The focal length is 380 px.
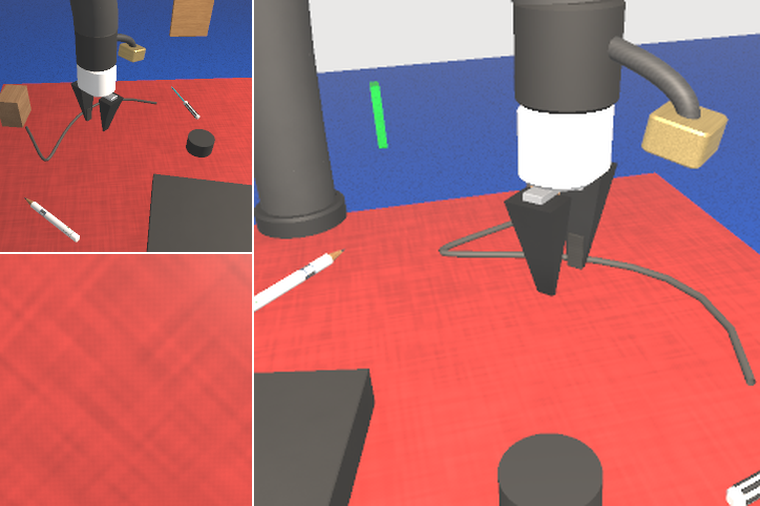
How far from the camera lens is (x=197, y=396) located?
0.139 metres

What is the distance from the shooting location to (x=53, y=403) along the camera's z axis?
13.5 centimetres

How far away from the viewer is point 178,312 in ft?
0.436

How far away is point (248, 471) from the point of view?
0.145 m

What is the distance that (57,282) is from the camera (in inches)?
5.03

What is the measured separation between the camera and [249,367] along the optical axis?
0.138 meters

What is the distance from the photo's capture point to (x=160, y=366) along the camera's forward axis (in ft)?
0.445

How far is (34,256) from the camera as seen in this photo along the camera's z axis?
12.6cm
